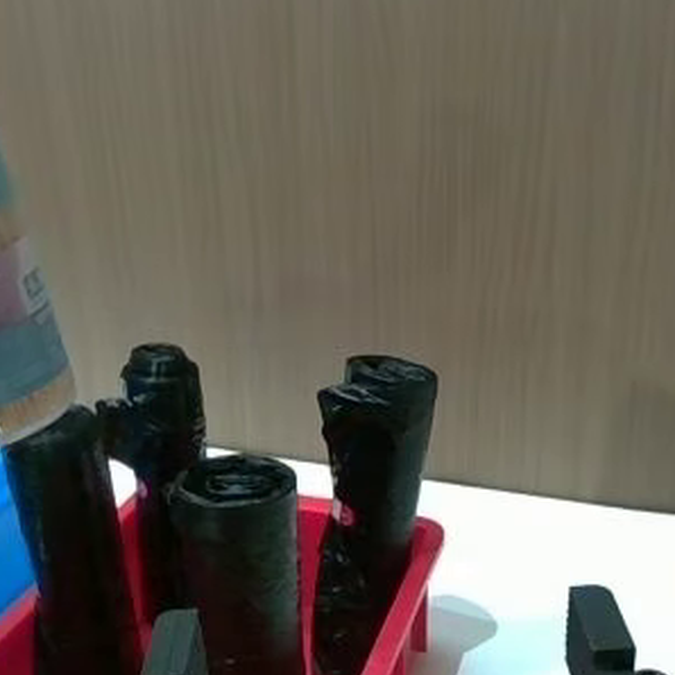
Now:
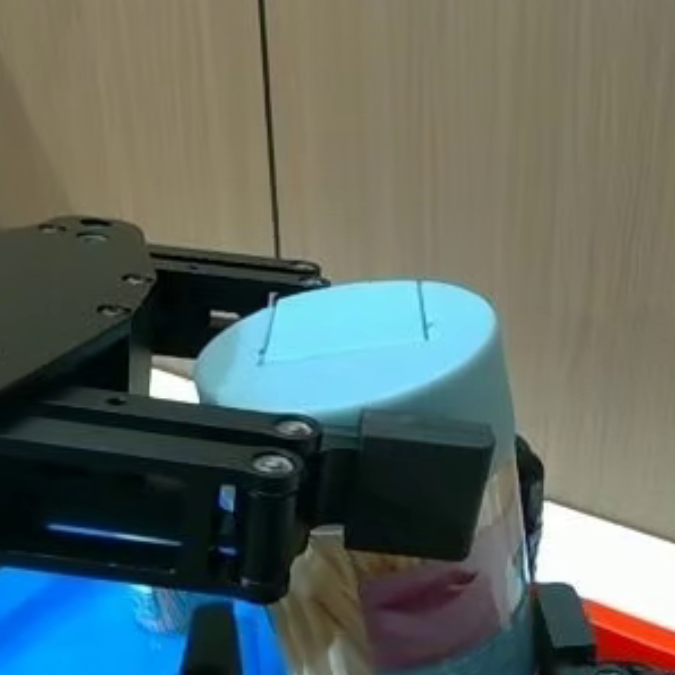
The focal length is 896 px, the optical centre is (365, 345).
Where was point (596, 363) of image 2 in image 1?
[272, 326]
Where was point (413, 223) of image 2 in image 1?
[106, 225]
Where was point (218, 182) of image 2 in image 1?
out of view
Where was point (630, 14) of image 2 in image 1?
[254, 34]
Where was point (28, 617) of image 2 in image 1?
out of view
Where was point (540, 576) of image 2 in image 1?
hidden
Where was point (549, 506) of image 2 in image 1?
hidden
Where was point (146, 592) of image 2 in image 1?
out of view
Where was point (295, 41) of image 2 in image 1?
out of view
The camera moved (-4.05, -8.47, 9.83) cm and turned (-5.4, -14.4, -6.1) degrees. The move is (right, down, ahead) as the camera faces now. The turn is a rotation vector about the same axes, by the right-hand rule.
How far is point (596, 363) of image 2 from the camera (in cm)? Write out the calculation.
Same point in image 1: (272, 326)
Lens distortion: small
Without the rotation = (272, 326) rotated by (5.4, 14.4, 6.1) degrees = (506, 243)
Disparity in y = 243 - 363 = -120 px
Pixels from centre = 243 - 345 = -102 px
Depth = (focal length × move down - pixels from centre × move ahead) / disparity = (896 × (-8.47) - (-102) × 9.83) / (-120) = (-7589.12 - (-1002.66)) / (-120) = -6586.46 / (-120) = 54.9 cm
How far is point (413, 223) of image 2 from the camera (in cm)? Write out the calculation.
Same point in image 1: (106, 225)
Lens distortion: small
Without the rotation = (106, 225) rotated by (5.4, 14.4, 6.1) degrees = (354, 129)
Disparity in y = 129 - 223 = -94 px
Pixels from centre = 129 - 345 = -216 px
Depth = (focal length × move down - pixels from centre × move ahead) / disparity = (896 × (-8.47) - (-216) × 9.83) / (-94) = (-7589.12 - (-2123.28)) / (-94) = -5465.84 / (-94) = 58.1 cm
